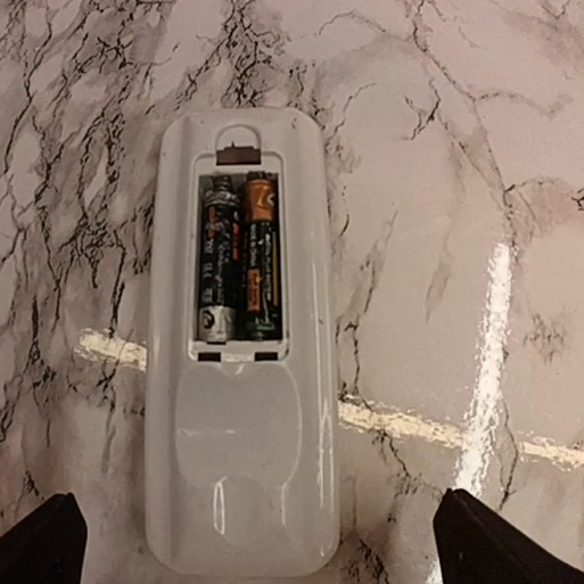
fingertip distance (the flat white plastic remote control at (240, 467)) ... 0.014 m
